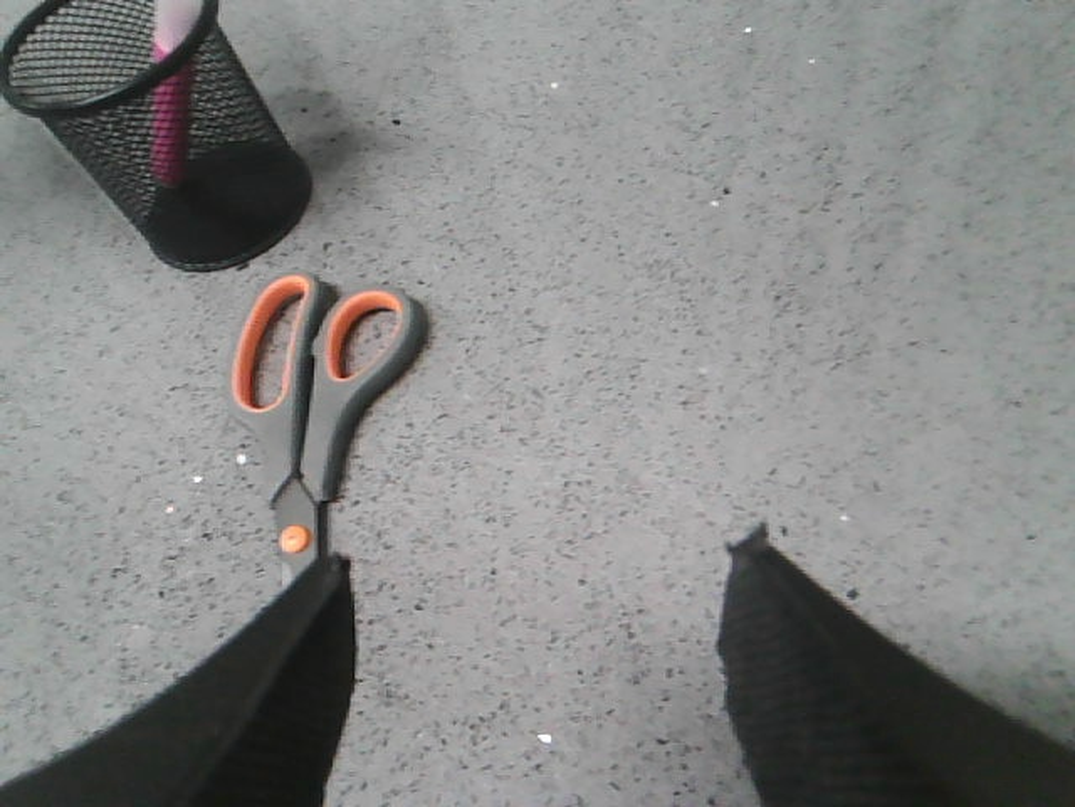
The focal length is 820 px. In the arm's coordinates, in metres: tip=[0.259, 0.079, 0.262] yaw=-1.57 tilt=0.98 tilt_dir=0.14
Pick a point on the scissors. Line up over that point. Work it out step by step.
Scissors: at (304, 429)
Where the gripper would land: (658, 784)
Offset right in the picture ≈ -0.120 m
Offset up in the picture ≈ 0.128 m
Picture right, in the arm's axes = (cos(yaw), sin(yaw)) = (cos(-1.57), sin(-1.57)) = (0.001, -1.000)
Picture up, in the arm's axes = (-sin(yaw), cos(yaw)) = (1.000, 0.001)
Move = offset right × picture right + offset up × picture up = -0.120 × (0.001, -1.000) + 0.128 × (1.000, 0.001) = (0.128, 0.120) m
New position = tip + move = (0.259, 0.079) + (0.128, 0.120) = (0.387, 0.199) m
Distance to move = √(0.128² + 0.120²) = 0.175 m
Lined up before moving (within 0.02 m)? 0.175 ≥ 0.02, so no
